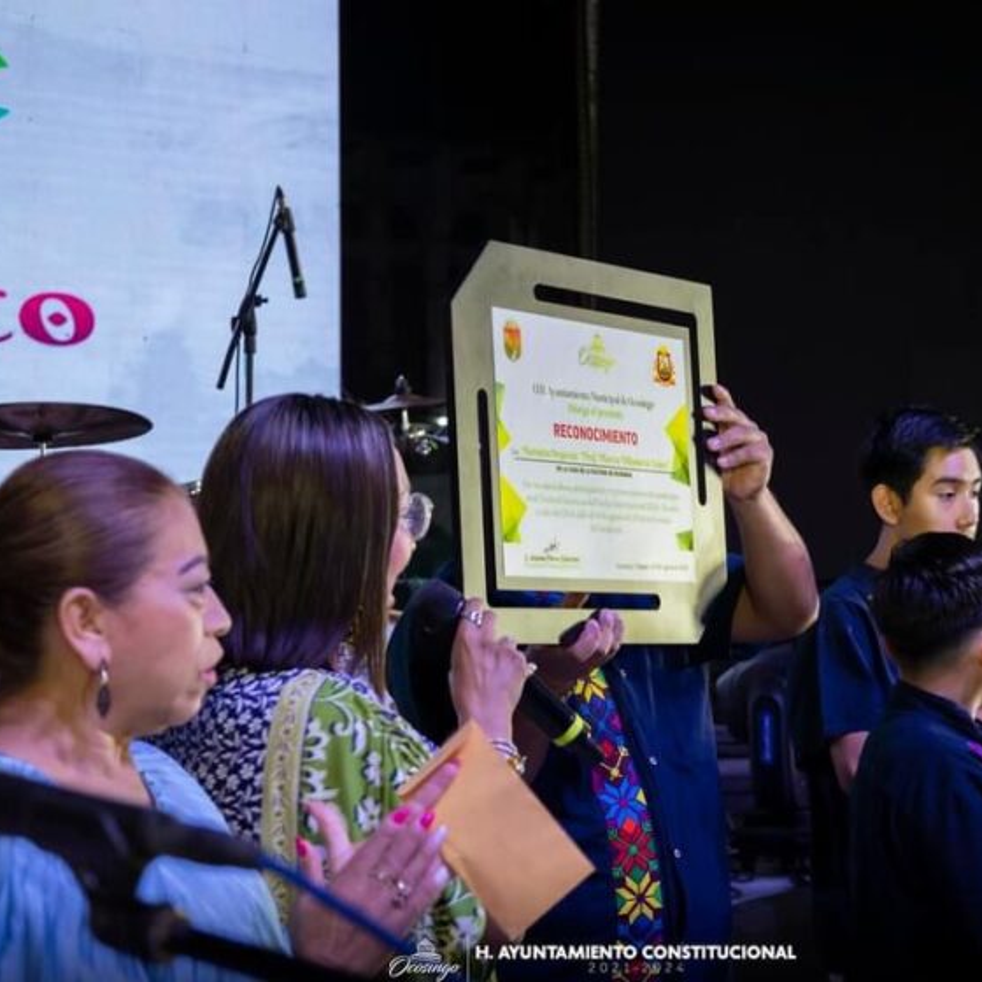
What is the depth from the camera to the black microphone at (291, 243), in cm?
463.7
